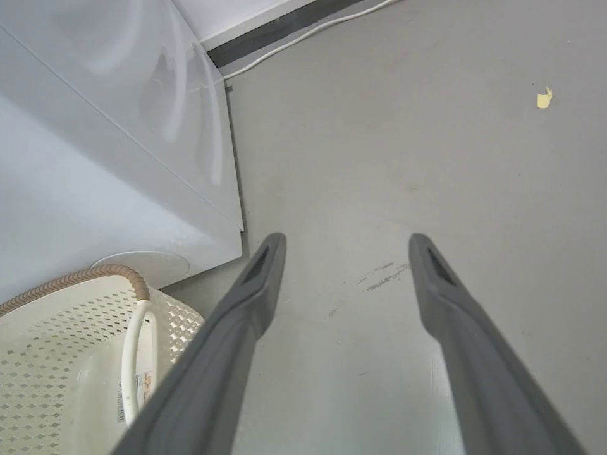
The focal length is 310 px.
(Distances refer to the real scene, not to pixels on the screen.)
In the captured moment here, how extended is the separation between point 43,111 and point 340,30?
23.55 inches

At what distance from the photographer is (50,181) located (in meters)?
0.269

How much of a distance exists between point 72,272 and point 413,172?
1.501ft

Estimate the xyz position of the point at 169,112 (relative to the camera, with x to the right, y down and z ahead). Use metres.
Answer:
(-0.170, -0.147, 0.411)

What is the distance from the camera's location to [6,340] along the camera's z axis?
1.369ft

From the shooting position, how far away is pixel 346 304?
0.396m

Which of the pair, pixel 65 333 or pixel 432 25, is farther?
pixel 432 25

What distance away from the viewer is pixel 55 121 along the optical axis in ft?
0.772

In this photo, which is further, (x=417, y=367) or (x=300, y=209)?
(x=300, y=209)

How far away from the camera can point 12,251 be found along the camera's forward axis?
1.095ft

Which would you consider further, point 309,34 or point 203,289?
point 309,34

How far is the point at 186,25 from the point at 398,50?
41.6cm

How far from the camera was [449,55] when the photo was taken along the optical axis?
1.691 ft

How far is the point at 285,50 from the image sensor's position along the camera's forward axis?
0.690m

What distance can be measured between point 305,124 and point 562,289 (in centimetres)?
46.2

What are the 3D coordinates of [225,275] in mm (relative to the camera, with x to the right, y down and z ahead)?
(-116, 72, 480)

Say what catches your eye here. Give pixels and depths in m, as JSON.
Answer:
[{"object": "small scrap", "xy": [544, 98], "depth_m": 0.419}, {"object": "basket", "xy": [30, 367], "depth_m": 0.443}]

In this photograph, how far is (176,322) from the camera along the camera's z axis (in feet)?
1.166
